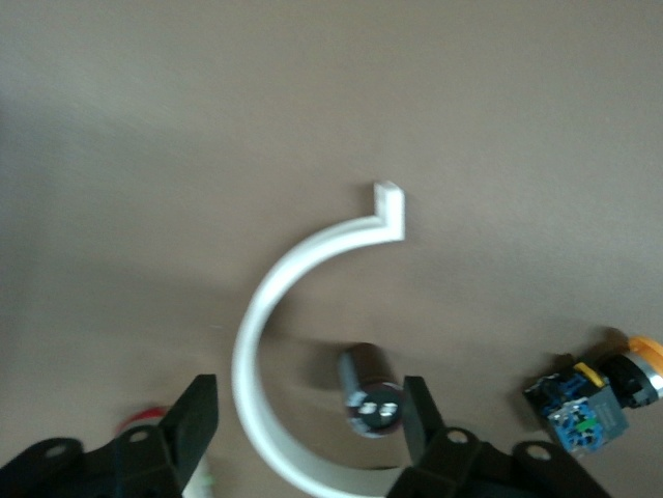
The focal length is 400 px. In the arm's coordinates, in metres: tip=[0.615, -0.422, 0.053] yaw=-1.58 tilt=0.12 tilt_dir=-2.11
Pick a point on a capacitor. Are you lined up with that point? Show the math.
Capacitor: pixel (370, 391)
Spot straight below the gripper: (305, 348)
Error right in the image ~ 0.028 m
Error up in the image ~ -0.004 m
Image right, in the arm's axes = (cos(yaw), sin(yaw)) = (cos(-1.58), sin(-1.58)) = (-0.009, -1.000)
Image up, in the arm's axes = (-sin(yaw), cos(yaw)) = (1.000, -0.009)
Move = error right * image right + error up * image up = 0.028 * (-0.009, -1.000) + (-0.004) * (1.000, -0.009) = (-0.004, -0.028) m
Target = tip + move = (0.615, -0.422) + (-0.004, -0.028) = (0.611, -0.450) m
Length of the move = sqrt((-0.004)**2 + (-0.028)**2) = 0.028 m
Lined up (within 0.02 m)? 0.028 >= 0.02, so no
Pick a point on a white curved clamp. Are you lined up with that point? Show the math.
White curved clamp: pixel (247, 351)
Spot straight below the gripper: (305, 348)
Error right in the image ~ -0.029 m
Error up in the image ~ 0.010 m
Image right, in the arm's axes = (cos(yaw), sin(yaw)) = (cos(-1.58), sin(-1.58)) = (-0.009, -1.000)
Image up, in the arm's axes = (-sin(yaw), cos(yaw)) = (1.000, -0.009)
Move = error right * image right + error up * image up = -0.029 * (-0.009, -1.000) + 0.010 * (1.000, -0.009) = (0.010, 0.029) m
Target = tip + move = (0.615, -0.422) + (0.010, 0.029) = (0.625, -0.393) m
Length of the move = sqrt(0.010**2 + 0.029**2) = 0.031 m
Lined up (within 0.02 m)? 0.031 >= 0.02, so no
